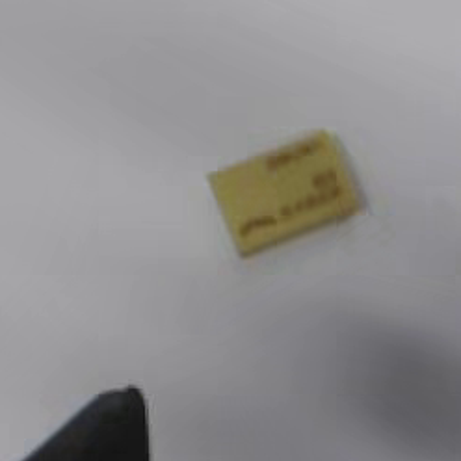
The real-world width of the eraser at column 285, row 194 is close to 0.022 m.
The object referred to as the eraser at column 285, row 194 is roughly 0.034 m long.
